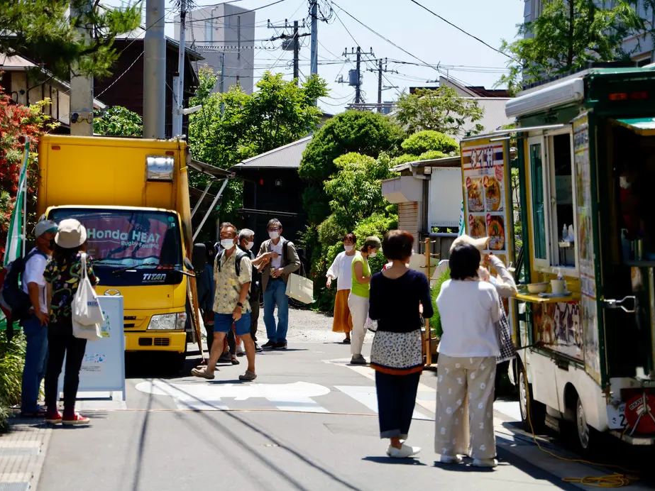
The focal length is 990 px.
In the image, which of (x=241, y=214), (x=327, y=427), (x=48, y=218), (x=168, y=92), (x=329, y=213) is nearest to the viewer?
(x=327, y=427)

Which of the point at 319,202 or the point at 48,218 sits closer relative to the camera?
the point at 48,218

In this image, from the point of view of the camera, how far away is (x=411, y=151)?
2950cm

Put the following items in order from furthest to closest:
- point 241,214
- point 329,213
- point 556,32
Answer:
point 241,214
point 329,213
point 556,32

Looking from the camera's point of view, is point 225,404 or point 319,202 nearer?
point 225,404

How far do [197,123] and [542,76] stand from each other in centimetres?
3569

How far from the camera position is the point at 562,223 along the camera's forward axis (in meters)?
8.40

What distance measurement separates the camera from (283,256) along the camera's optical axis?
15556 millimetres

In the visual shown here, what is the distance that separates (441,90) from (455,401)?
95.2ft

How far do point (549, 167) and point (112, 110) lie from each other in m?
34.8

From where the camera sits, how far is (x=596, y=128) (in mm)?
6920

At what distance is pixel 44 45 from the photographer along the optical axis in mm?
9237

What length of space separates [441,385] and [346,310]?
8205 millimetres

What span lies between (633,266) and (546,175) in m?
1.79

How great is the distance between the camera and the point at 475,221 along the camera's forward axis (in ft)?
32.8

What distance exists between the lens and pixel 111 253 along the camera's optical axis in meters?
12.2

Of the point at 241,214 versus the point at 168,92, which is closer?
the point at 241,214

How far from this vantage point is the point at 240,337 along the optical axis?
11.8 meters

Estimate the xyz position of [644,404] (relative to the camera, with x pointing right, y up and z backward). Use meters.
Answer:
(2.18, -1.09, -6.86)

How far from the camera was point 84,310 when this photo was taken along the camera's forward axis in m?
8.27

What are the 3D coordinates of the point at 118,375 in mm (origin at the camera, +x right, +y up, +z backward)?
(-2045, -1272, -9673)

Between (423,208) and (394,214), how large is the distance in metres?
4.15

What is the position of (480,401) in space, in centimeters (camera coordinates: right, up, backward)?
(115, -117, -748)
